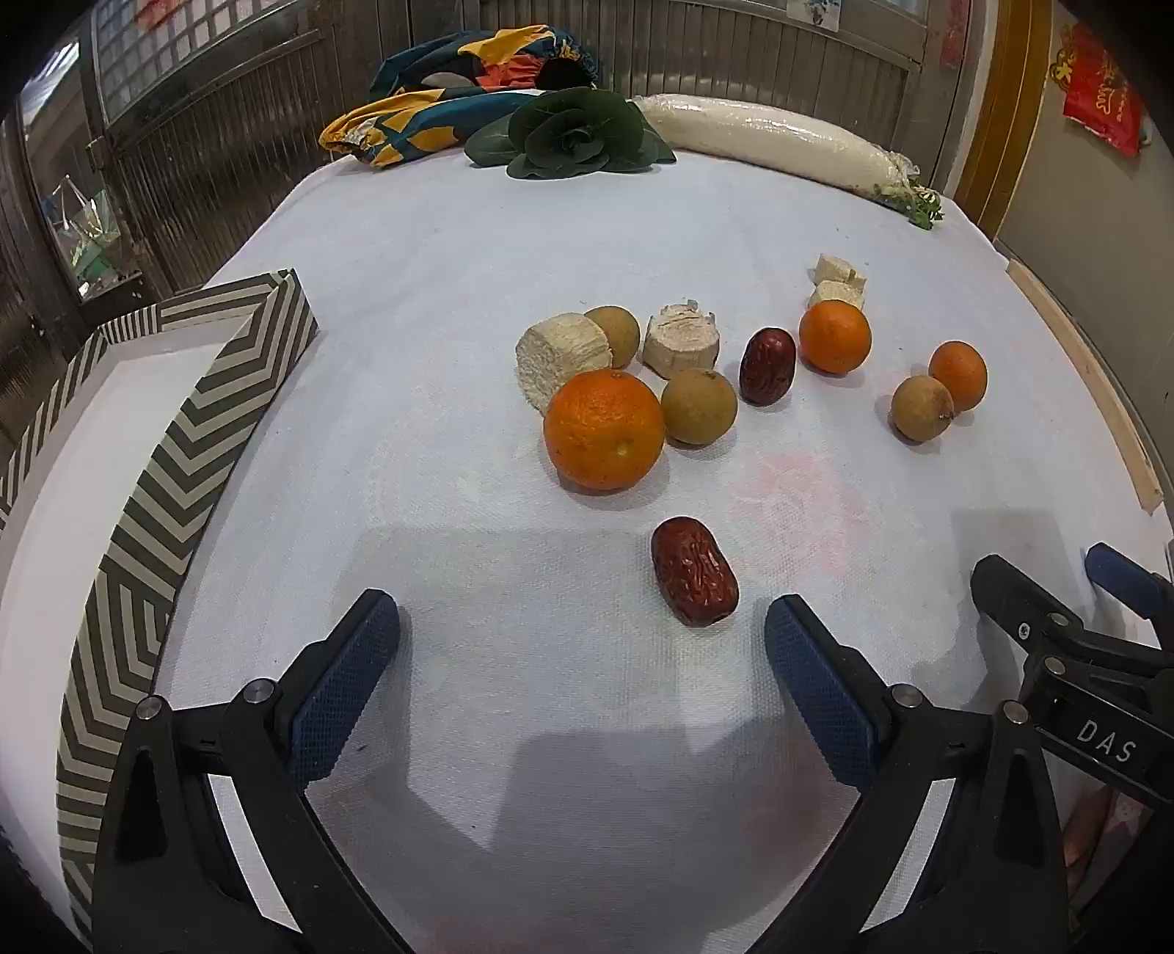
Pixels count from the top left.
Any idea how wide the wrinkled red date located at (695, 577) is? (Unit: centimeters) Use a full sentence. The wrinkled red date located at (695, 577) is roughly 1.7cm across.
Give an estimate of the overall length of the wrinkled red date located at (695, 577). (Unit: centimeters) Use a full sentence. Along its longest axis, the wrinkled red date located at (695, 577) measures 2.8cm.
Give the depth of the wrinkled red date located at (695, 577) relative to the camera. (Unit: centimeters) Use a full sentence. From where the picture was taken, the wrinkled red date located at (695, 577) is about 10.4cm away.
